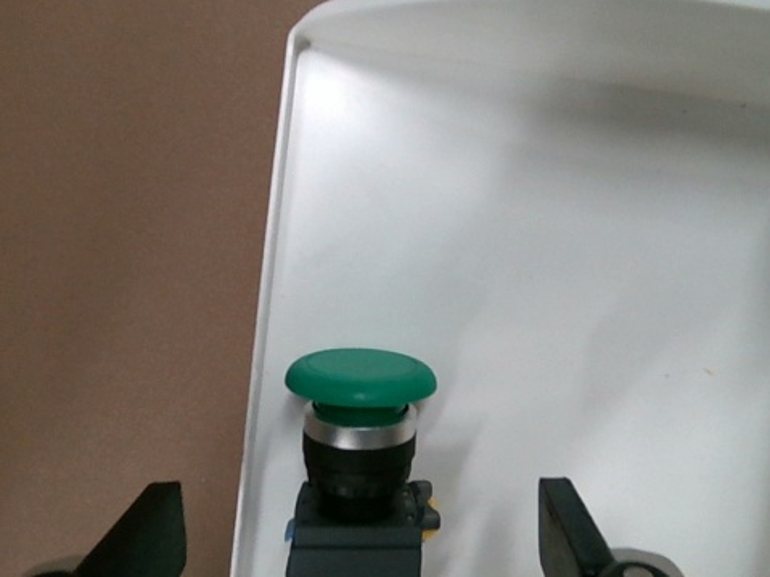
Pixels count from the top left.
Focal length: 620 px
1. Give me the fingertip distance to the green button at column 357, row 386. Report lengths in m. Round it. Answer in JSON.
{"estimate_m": 0.04}
